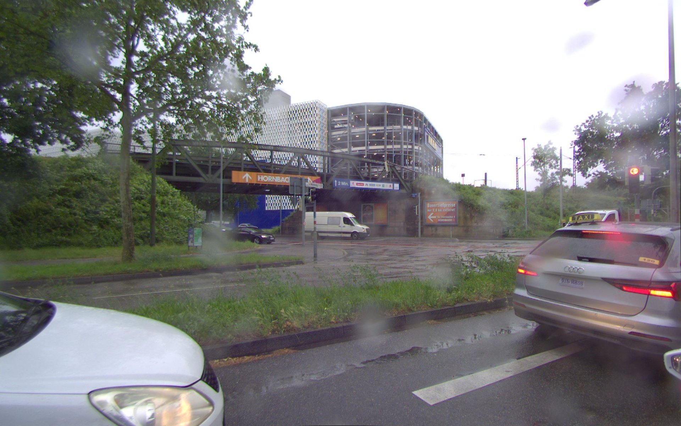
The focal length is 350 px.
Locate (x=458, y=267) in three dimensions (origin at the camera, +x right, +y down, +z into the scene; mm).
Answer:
(2428, 1046, 7382)

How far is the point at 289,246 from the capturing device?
20.0m

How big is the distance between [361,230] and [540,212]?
27.3m

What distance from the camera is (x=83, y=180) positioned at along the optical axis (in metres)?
23.4

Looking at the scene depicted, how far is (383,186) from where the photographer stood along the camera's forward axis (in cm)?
4061

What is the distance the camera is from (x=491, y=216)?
38.3 m

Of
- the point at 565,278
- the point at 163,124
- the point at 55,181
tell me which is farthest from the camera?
the point at 55,181

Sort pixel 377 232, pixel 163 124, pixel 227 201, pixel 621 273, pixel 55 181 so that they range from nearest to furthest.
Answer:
pixel 621 273, pixel 163 124, pixel 55 181, pixel 377 232, pixel 227 201

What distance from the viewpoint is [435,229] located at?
40.8 metres

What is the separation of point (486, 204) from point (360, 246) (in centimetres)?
1660

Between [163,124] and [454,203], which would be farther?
[454,203]

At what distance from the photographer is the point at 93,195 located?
22434 mm

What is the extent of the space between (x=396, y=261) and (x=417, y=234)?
70.0ft

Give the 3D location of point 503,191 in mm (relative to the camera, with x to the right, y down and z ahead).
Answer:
(22196, -3158, 48303)

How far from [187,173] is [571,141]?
190ft

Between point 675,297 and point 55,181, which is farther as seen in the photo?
point 55,181

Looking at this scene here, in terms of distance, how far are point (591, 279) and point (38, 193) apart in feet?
79.1

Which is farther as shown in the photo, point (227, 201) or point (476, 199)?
point (227, 201)

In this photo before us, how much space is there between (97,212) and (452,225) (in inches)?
1311

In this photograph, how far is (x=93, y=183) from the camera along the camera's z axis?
2338cm

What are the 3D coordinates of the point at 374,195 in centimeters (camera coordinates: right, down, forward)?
(409, -258, 4567)

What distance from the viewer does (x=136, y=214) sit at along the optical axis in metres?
21.8

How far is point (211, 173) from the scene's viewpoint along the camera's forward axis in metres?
31.5
